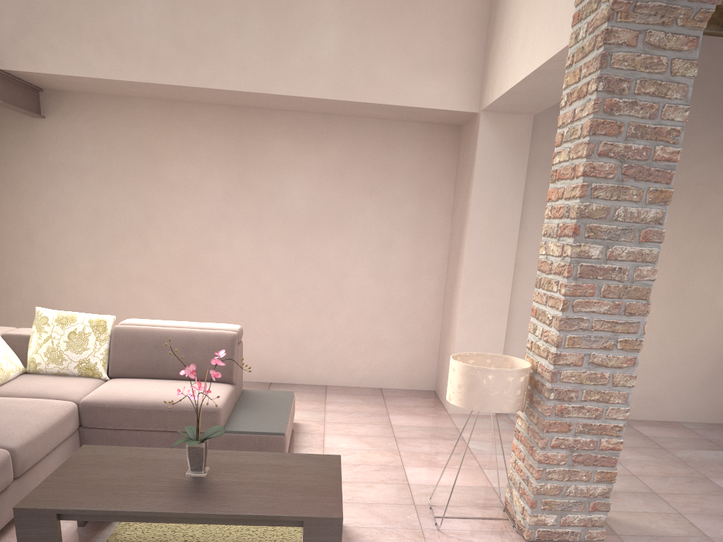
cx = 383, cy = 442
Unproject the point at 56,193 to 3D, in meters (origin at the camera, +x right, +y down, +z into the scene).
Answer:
(-2.65, -2.01, 5.19)

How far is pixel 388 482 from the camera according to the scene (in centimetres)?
373

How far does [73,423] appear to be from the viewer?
3.48 m

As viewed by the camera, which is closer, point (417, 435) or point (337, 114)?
point (417, 435)

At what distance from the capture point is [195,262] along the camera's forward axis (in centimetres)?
544

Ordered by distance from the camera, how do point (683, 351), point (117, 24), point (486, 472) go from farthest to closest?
point (683, 351)
point (117, 24)
point (486, 472)

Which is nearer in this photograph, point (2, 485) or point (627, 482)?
point (2, 485)

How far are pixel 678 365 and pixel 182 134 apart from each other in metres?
4.46

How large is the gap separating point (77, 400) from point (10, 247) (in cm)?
258

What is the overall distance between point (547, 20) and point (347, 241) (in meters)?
2.60

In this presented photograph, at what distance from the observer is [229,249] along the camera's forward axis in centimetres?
543

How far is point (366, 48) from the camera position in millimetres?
4427

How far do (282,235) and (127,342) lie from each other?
1921mm

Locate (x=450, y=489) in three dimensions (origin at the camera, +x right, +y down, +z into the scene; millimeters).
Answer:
(391, 275, 3698)

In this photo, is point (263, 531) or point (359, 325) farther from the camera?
point (359, 325)

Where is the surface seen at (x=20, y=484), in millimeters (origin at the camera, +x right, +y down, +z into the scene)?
(-1655, 194, 2923)

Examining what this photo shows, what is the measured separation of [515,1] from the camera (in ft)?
12.4

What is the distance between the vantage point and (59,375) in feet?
13.1

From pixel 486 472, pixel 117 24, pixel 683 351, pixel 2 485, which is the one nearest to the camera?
pixel 2 485

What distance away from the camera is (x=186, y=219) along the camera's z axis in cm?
533

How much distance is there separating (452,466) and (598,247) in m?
1.74

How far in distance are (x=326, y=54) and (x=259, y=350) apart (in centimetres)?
238

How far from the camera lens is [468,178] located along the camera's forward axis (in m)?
4.87
